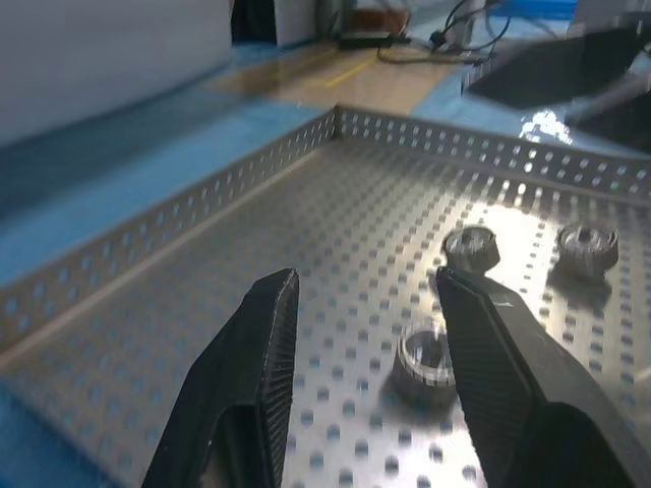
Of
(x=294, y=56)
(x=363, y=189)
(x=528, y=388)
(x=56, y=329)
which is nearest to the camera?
(x=528, y=388)

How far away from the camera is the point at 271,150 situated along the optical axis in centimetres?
37.4

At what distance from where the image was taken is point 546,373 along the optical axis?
6.3cm

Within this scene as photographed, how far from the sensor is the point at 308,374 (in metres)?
0.21

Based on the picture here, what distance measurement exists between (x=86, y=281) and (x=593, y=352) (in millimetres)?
304

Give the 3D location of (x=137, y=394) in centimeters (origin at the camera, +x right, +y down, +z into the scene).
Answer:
(-9.7, 7.6, 20.4)

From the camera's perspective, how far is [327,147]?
0.44 meters

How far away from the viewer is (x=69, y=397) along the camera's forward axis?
0.668ft

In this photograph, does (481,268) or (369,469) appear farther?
(481,268)

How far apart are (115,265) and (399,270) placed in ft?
0.63

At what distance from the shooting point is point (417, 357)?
0.672 feet

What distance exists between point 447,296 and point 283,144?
12.47 inches

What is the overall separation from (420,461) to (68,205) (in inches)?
14.18

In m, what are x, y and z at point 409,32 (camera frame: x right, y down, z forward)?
(0.190, -0.499, 0.912)

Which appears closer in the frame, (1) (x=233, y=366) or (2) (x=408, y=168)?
(1) (x=233, y=366)

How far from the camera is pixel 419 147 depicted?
1.390ft

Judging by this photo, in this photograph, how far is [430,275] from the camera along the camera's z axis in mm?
271

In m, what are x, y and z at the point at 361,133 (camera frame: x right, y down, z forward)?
(0.039, -0.128, 0.449)

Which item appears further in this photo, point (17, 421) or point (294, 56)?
point (294, 56)

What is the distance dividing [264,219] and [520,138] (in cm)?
24.8

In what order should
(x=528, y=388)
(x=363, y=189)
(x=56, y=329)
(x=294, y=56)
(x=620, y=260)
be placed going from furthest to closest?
(x=294, y=56), (x=363, y=189), (x=620, y=260), (x=56, y=329), (x=528, y=388)

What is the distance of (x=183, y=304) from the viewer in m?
0.26

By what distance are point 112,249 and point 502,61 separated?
0.25 meters
